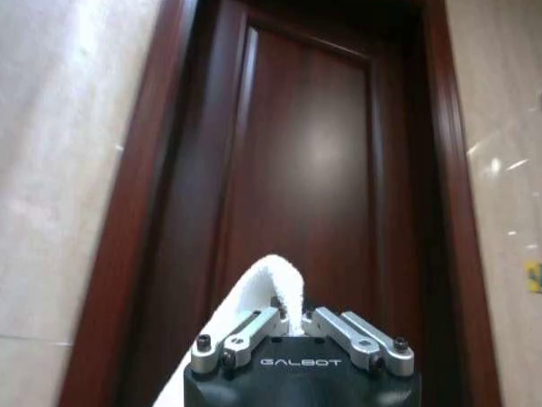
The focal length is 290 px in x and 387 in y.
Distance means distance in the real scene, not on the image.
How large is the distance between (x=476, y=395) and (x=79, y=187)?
86.7 centimetres

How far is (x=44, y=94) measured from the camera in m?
0.63

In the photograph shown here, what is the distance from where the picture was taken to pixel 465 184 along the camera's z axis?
74.1cm

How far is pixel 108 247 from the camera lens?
0.54m

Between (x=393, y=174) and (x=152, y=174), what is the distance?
655mm

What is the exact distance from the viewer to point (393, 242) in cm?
79.0

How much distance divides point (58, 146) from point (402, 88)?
3.145ft

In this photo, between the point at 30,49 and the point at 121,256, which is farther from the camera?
the point at 30,49

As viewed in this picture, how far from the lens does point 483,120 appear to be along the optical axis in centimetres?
85.0

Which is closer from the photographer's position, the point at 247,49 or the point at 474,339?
the point at 474,339

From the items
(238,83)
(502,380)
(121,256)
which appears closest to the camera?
(121,256)

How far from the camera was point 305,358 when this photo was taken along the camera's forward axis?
12.6 centimetres

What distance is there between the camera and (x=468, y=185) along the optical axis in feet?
2.42

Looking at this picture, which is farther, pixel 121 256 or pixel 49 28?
pixel 49 28

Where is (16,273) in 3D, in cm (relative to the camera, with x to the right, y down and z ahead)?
(-44.2, 9.1, 51.5)

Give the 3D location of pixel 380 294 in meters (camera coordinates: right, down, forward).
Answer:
(0.279, 0.174, 0.739)

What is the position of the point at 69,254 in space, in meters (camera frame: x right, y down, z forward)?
(-0.370, 0.070, 0.544)

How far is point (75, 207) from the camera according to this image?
1.876 ft

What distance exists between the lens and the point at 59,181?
22.88 inches

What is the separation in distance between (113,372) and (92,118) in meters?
0.40

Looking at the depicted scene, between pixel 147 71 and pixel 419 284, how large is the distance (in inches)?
30.70

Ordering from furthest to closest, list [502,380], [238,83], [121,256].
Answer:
[238,83] > [502,380] > [121,256]

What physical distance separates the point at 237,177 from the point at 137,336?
1.159ft
